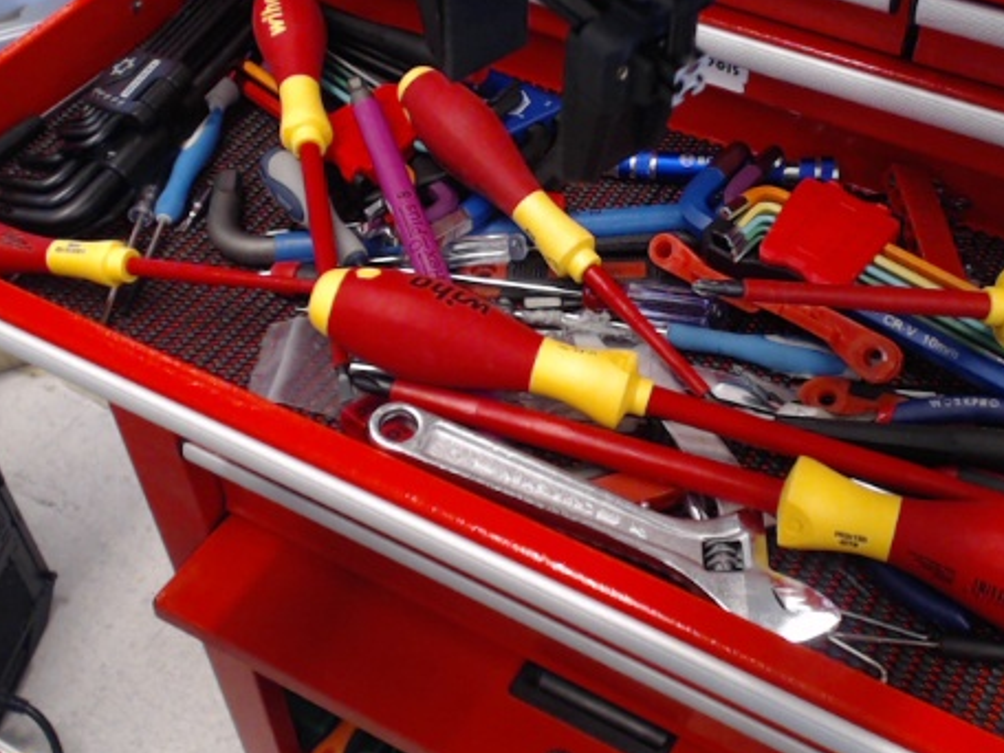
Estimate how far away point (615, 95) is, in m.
0.288
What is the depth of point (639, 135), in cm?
32.1
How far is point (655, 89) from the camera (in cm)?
28.9
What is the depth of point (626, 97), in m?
0.291
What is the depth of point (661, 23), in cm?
28.3
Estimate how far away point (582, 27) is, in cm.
28.9
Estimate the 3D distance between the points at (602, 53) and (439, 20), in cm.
6.8
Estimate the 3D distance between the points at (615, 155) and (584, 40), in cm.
4.1
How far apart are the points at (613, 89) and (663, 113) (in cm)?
3.2
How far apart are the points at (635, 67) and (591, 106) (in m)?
0.014
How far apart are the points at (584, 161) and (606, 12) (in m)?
0.036
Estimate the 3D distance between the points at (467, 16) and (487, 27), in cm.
0.9
